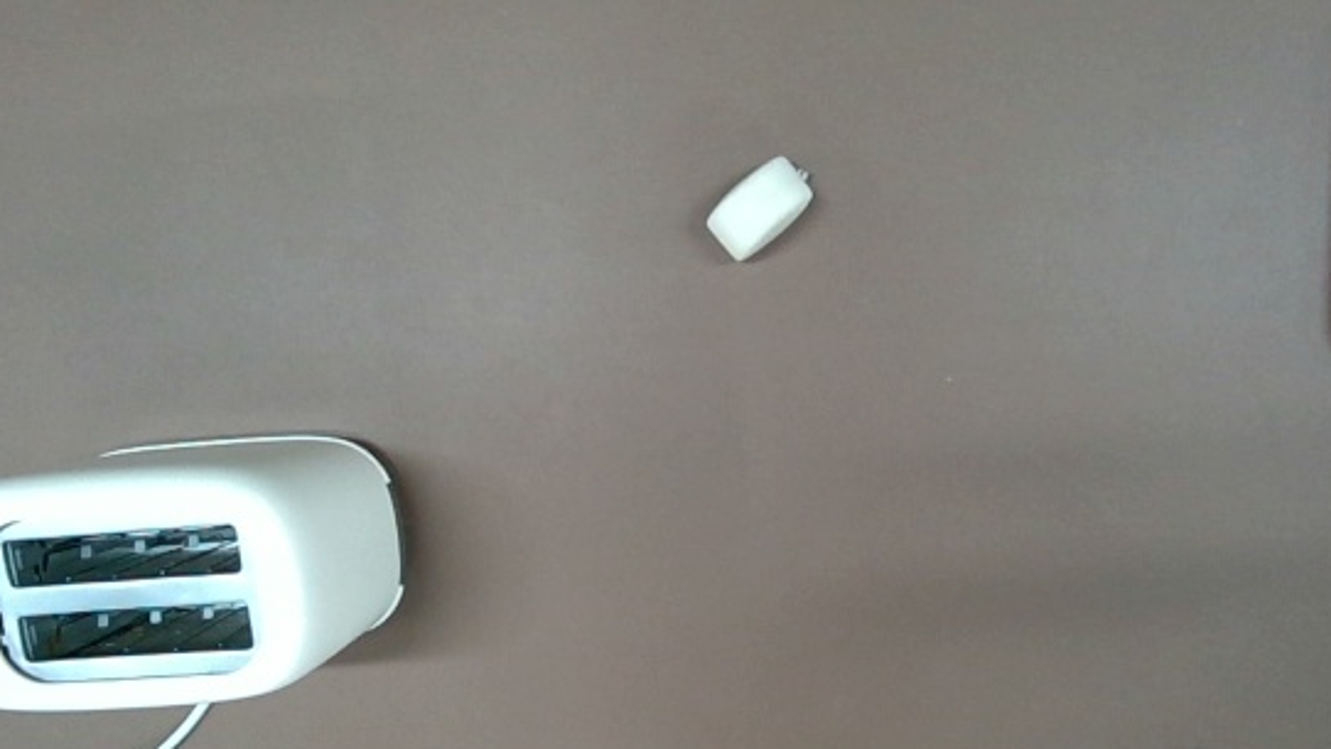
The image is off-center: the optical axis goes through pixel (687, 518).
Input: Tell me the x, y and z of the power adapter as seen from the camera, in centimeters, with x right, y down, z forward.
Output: 4.3, -18.7, 57.1
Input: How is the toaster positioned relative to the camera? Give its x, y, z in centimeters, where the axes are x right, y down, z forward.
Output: -30.7, 4.2, 53.1
